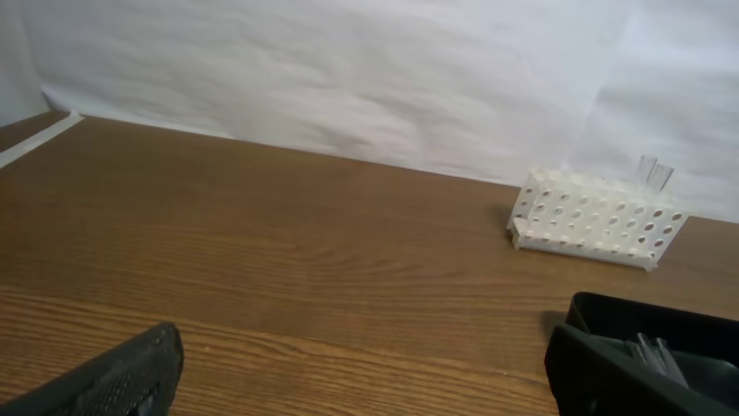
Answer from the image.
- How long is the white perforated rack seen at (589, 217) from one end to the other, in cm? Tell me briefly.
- Roughly 18.8 cm at its longest.
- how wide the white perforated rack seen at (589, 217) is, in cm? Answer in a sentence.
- It measures about 9.8 cm.
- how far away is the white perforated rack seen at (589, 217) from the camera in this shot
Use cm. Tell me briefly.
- Close to 44.8 cm.
